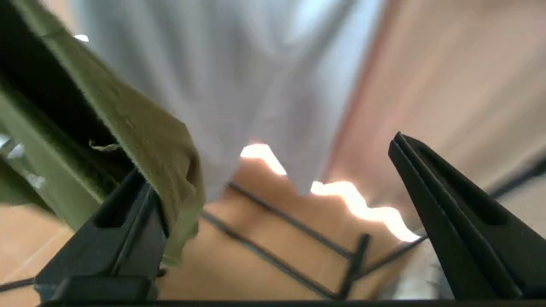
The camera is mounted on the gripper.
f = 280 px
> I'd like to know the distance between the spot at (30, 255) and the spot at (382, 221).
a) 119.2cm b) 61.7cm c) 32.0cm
a
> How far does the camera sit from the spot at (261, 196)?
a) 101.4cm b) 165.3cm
a
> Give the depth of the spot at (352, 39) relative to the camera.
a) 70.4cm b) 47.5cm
b
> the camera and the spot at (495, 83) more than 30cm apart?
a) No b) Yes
b
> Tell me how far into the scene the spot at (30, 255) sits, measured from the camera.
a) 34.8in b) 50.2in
a
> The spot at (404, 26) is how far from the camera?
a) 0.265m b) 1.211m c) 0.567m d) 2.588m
c
